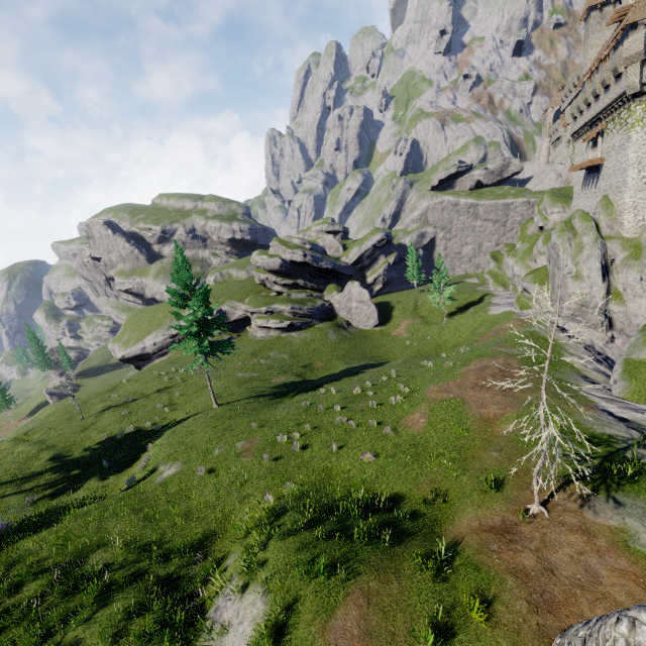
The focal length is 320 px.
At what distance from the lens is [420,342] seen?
4878cm

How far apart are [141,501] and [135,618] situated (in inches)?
304

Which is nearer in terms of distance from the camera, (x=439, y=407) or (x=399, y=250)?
(x=439, y=407)

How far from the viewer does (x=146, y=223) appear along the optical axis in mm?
74125

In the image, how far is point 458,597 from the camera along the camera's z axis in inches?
370

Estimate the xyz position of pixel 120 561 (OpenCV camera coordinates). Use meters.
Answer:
(-9.12, 10.76, 14.55)

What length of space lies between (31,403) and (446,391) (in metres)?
87.1

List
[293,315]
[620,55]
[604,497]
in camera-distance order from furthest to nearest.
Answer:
[293,315] → [620,55] → [604,497]

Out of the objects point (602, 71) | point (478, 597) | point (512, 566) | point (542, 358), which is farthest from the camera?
point (602, 71)

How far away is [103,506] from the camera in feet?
60.6

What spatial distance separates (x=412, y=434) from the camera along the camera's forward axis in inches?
757

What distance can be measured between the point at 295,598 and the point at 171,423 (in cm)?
2510

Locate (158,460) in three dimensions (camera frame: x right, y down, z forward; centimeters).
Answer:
(-1156, 971, 2277)

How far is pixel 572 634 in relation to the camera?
24.3 feet

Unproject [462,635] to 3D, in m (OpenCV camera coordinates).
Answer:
(3.71, 8.29, 8.57)

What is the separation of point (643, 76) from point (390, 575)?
3933 centimetres

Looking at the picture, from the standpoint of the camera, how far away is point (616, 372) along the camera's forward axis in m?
20.8

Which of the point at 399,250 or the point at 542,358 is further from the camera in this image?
the point at 399,250

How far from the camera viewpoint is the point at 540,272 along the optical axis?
134 feet

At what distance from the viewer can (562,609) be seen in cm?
870

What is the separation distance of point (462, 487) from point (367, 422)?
7256 mm

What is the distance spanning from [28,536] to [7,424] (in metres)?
69.0

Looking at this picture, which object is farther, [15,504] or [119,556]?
[15,504]
